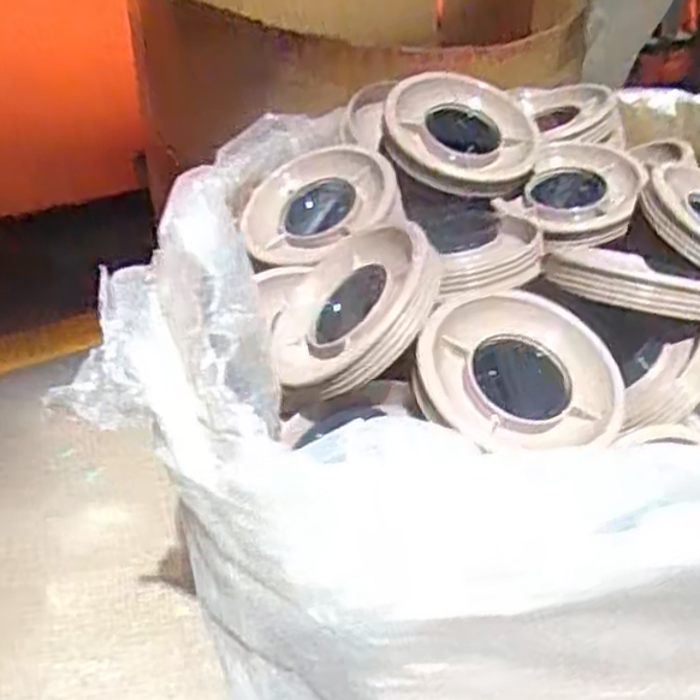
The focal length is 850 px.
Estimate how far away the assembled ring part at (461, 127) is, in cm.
68.3
